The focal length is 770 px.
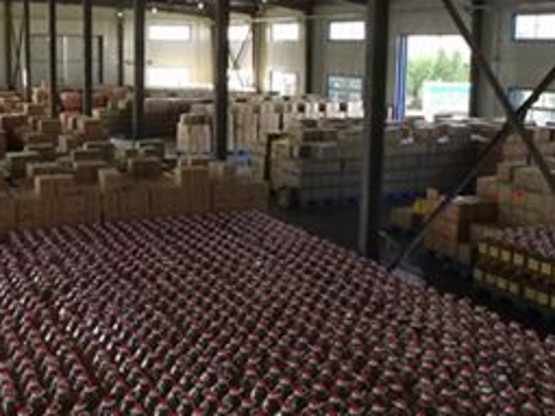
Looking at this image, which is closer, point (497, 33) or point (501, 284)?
point (501, 284)

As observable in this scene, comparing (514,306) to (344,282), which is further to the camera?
(514,306)

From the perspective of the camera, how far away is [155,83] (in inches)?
1346

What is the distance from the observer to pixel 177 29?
34.4 meters

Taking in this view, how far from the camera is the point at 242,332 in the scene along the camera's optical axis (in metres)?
5.54

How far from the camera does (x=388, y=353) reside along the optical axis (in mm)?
5357

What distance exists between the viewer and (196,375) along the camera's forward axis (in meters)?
4.73

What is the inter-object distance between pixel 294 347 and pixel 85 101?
54.8ft

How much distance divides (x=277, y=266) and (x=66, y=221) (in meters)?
2.99

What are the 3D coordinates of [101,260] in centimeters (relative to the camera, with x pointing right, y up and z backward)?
(-170, -50, -729)

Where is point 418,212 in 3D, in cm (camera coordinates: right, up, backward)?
(220, -5, -1267)

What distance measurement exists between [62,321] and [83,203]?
3605 millimetres

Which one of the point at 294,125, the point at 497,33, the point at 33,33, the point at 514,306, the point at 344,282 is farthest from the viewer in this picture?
the point at 33,33

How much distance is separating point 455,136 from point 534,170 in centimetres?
597

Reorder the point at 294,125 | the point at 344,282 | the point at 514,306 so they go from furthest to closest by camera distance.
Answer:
the point at 294,125, the point at 514,306, the point at 344,282

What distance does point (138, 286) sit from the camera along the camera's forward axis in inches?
254

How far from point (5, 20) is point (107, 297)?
28.7 metres

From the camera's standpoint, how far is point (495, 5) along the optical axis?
22.5 meters

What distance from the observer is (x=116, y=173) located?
381 inches

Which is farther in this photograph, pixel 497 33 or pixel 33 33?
pixel 33 33

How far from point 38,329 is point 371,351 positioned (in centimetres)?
232

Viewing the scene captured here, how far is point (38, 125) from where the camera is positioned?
58.8 feet

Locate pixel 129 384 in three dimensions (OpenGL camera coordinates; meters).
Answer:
(-0.88, -1.04, -4.56)
